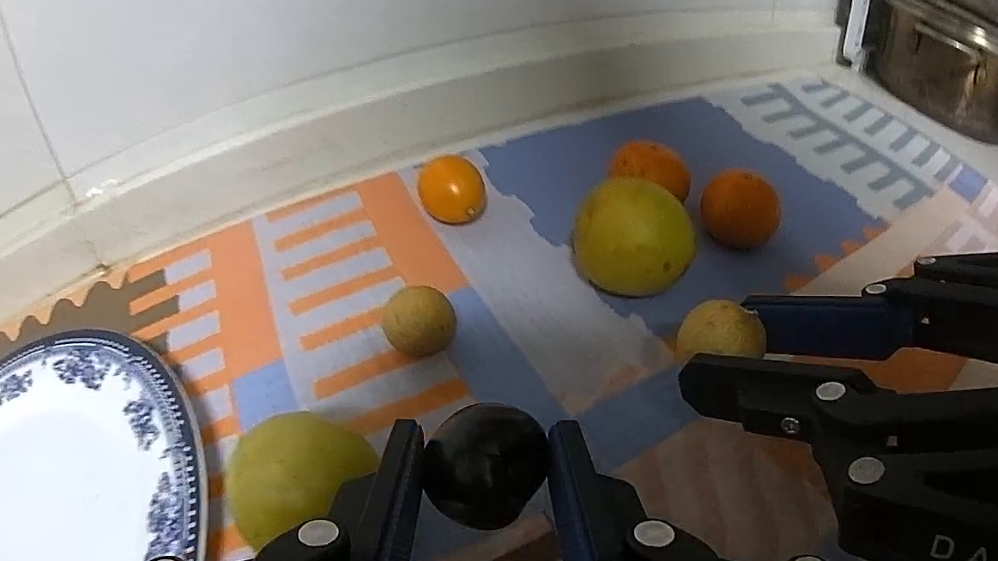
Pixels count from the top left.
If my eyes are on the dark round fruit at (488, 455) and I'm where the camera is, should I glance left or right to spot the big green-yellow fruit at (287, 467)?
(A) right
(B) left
(B)
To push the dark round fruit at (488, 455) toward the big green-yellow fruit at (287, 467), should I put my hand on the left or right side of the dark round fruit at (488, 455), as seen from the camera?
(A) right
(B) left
(A)
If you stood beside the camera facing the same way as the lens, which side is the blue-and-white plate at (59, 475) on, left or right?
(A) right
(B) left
(B)
